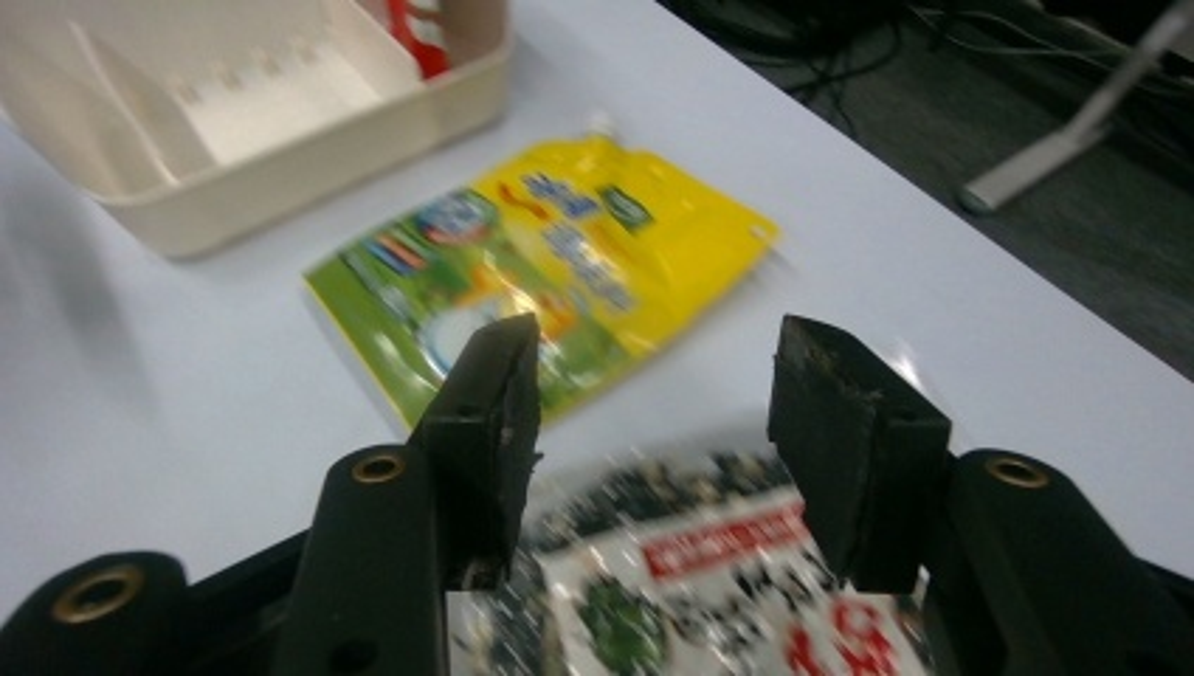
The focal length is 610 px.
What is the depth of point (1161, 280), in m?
1.21
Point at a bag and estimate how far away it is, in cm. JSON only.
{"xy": [705, 592], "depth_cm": 21.0}
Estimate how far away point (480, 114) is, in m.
0.36
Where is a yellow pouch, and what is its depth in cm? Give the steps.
Position in the image: (564, 260)
Edge pixels: (366, 377), (712, 188)
Size in pixels = sqrt((712 - 366)^2 + (377 - 188)^2) = 394 px
Actual size ≈ 20.4 cm
Depth = focal length * actual size / size in pixels = 610 * 20.4 / 394 = 31.6 cm
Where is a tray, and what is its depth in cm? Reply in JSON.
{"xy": [283, 176], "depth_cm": 30.4}
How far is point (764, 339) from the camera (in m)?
0.31
